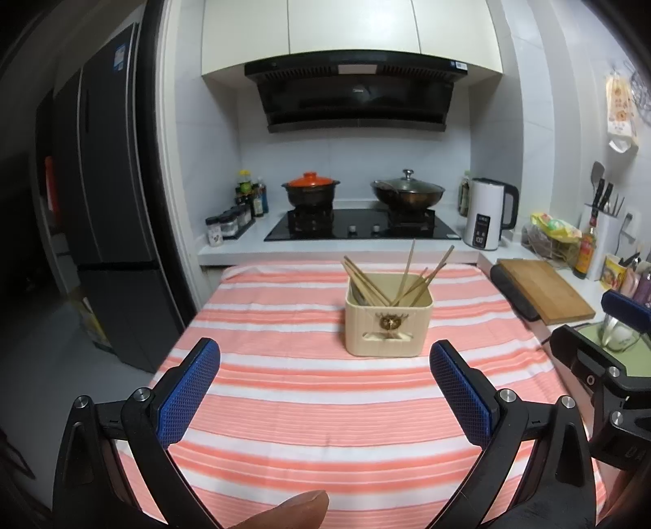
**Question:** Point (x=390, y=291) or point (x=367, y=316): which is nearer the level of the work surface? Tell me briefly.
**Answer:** It's point (x=390, y=291).

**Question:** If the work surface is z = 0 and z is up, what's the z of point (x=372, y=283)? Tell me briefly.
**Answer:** It's 0.097 metres up.

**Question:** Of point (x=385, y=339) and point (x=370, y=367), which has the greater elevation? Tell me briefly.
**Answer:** It's point (x=385, y=339).

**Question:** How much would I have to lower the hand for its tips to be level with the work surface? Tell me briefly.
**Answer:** The drop is 0.289 metres.

